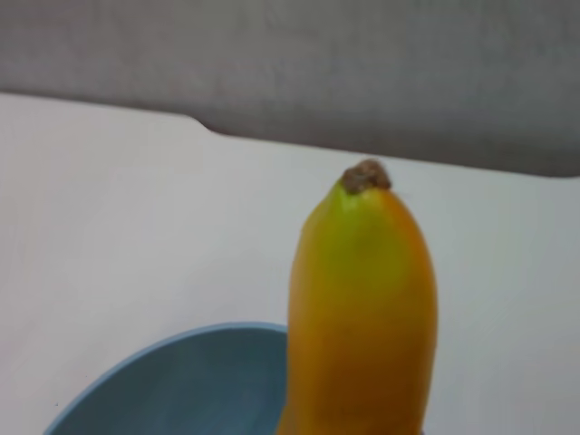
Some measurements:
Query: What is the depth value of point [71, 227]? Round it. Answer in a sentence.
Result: Point [71, 227] sits about 18 inches away.
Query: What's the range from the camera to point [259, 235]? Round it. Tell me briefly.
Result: Somewhere near 17 inches.
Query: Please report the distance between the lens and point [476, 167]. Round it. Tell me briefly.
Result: Looks like 20 inches.
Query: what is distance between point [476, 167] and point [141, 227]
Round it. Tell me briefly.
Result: About 12 inches.
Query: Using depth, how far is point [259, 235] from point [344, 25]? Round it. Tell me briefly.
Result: Around 7 inches, point to point.
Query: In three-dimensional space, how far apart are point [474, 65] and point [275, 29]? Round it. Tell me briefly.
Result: ~7 inches
